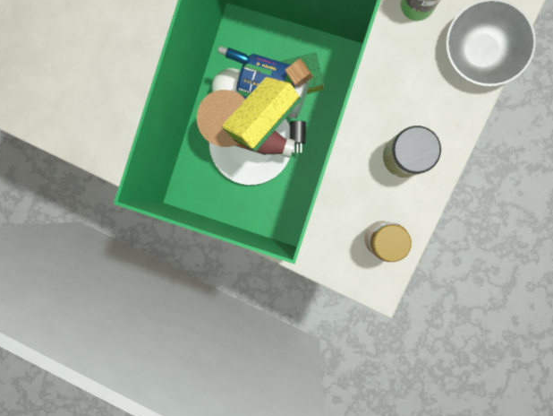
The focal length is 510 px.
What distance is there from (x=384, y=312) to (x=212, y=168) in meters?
0.393

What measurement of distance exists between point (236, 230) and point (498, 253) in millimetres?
1175

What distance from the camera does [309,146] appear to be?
35.05 inches

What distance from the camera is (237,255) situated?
1.742 metres

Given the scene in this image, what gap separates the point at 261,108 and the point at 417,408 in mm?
1383

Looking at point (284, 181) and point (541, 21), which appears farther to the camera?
point (541, 21)

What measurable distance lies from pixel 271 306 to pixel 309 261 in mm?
877

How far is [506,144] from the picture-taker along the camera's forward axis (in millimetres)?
1680

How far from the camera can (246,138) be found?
68.0cm

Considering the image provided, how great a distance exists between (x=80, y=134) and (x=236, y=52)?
35.7 centimetres

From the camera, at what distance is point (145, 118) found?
2.280 feet

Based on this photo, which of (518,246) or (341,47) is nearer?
(341,47)

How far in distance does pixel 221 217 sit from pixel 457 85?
1.536ft

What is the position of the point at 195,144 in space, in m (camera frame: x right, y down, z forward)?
(-0.144, -0.112, 0.904)

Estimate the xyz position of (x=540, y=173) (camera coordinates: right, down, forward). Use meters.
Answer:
(0.867, -0.113, 1.674)

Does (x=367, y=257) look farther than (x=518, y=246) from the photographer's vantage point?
No

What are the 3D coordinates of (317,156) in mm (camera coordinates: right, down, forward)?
(71, -90, 889)

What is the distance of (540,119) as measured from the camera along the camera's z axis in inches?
65.86

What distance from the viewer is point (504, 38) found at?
34.01 inches

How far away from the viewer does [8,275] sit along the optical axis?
104.5cm

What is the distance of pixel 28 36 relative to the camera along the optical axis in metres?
0.926
